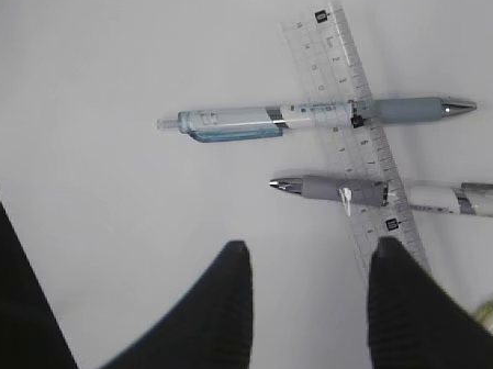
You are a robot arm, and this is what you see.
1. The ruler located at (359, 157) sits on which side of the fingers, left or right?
right
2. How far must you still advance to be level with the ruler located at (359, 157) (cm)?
12.9 centimeters
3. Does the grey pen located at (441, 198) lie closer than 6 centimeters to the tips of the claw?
no
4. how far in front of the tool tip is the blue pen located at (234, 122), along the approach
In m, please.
0.136 meters
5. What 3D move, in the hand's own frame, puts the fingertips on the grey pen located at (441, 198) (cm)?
right 6.6 centimeters, then down 5.6 centimeters, then forward 11.9 centimeters
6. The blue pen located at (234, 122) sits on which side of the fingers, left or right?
left
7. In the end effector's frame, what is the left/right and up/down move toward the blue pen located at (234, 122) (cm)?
left 3.2 centimeters, then down 2.3 centimeters
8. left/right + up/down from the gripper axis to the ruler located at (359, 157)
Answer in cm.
right 2.7 centimeters, then down 3.9 centimeters
